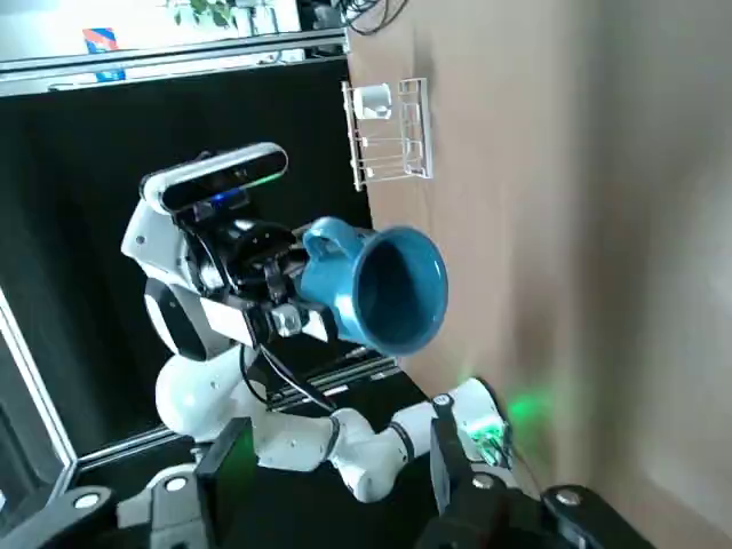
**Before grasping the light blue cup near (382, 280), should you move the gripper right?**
yep

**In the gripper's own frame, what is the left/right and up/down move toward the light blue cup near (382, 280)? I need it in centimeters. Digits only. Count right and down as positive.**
[1.8, -3.3]

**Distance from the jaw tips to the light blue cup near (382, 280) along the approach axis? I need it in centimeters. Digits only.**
16.0

